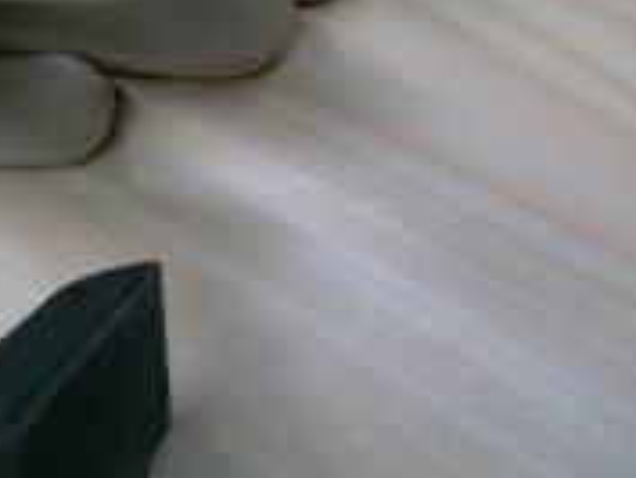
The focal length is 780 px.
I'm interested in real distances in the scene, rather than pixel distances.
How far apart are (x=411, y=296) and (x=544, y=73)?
1.91 inches

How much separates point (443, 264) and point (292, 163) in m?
0.029

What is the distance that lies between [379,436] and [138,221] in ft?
0.162

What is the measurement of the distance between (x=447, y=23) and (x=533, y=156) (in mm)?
32

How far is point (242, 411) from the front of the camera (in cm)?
10.6

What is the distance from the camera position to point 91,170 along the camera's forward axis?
12.8cm

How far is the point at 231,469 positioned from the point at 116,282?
33 mm

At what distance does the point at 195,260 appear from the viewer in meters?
0.118

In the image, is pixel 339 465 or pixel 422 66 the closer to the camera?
pixel 339 465

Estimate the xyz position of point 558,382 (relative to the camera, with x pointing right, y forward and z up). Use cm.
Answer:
(3.3, 10.4, -2.0)

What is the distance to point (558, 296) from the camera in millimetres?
111

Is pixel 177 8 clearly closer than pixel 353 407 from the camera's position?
No

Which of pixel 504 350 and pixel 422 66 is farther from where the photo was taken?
pixel 422 66

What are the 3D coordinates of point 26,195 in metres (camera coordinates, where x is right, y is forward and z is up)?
(-0.045, 0.126, 0.007)

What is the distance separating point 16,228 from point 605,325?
0.089m

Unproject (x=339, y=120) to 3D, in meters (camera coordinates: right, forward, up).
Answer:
(0.004, 0.129, 0.019)

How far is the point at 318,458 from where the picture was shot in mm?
102

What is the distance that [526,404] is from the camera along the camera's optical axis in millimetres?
103

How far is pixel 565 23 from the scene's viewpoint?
0.450 ft

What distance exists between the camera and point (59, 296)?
82mm

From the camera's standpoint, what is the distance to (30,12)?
0.432ft
